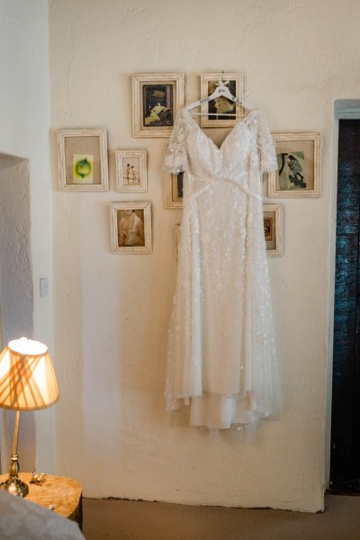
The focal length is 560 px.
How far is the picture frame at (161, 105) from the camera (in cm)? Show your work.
Edges: (157, 73), (157, 138)
Actual size ≈ 33.7 cm
Apparent size = 138 − 73 = 65 px
Depth = focal length × actual size / apparent size = 560 × 33.7 / 65 = 290.3 cm
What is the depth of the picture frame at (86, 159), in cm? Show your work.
Edges: (82, 128), (82, 191)
Actual size ≈ 33.5 cm
Apparent size = 191 − 128 = 63 px
Depth = focal length × actual size / apparent size = 560 × 33.5 / 63 = 297.8 cm
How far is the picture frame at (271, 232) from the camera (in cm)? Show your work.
Edges: (273, 203), (272, 255)
Actual size ≈ 27.2 cm
Apparent size = √((273 − 272)² + (255 − 203)²) = 52 px
Depth = focal length × actual size / apparent size = 560 × 27.2 / 52 = 292.9 cm
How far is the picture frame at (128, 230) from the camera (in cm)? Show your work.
Edges: (131, 202), (131, 253)
Actual size ≈ 27.1 cm
Apparent size = 253 − 202 = 51 px
Depth = focal length × actual size / apparent size = 560 × 27.1 / 51 = 297.6 cm
